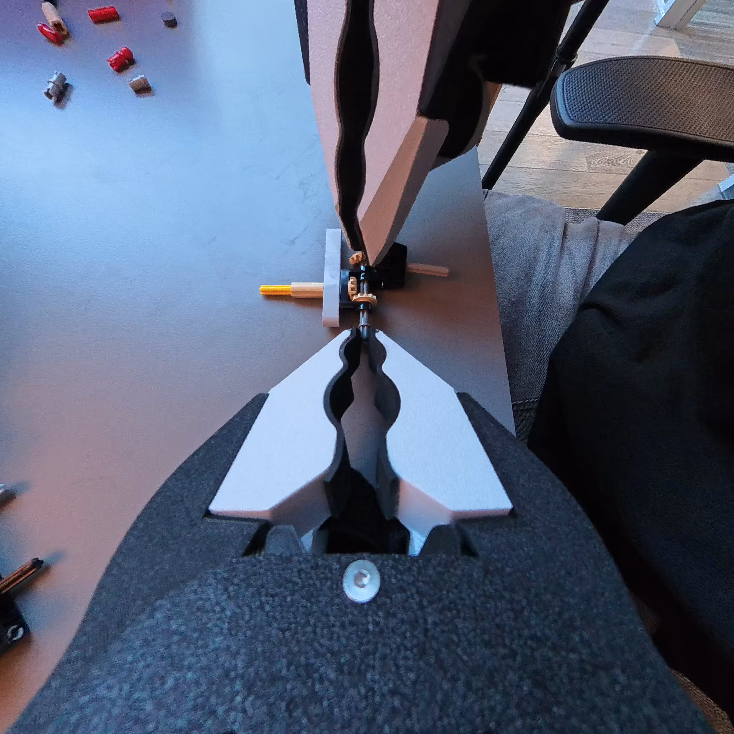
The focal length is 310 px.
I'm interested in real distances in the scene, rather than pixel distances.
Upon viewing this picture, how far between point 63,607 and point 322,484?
0.430 feet

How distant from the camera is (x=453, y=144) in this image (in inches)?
4.79

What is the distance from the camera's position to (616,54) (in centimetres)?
131.0

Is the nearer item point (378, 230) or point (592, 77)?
point (378, 230)

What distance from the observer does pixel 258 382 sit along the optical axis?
144 mm

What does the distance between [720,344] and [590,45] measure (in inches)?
75.32

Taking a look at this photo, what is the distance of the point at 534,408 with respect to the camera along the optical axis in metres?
0.303

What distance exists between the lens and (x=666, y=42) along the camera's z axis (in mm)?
1362

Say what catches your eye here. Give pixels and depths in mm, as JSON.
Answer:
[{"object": "yellow axle", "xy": [274, 289], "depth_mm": 151}, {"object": "grey table", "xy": [158, 238], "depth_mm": 157}, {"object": "grey connector", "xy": [55, 85], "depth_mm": 168}, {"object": "thin black axle", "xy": [363, 317], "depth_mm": 148}, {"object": "grey beam", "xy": [332, 278], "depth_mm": 152}, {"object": "black block", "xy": [391, 270], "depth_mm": 156}]

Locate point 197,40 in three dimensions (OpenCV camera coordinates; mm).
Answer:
(-106, -203, 192)

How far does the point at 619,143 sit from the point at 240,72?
0.328 meters

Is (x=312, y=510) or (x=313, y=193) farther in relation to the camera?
(x=313, y=193)

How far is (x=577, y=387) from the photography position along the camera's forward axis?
23.9 cm

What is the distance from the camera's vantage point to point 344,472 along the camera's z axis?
0.080m

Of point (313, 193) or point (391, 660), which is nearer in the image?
point (391, 660)

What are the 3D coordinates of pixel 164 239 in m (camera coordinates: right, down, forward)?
(-0.103, -0.065, 0.157)

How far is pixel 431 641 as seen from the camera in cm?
4.3

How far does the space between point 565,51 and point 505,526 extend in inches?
24.77
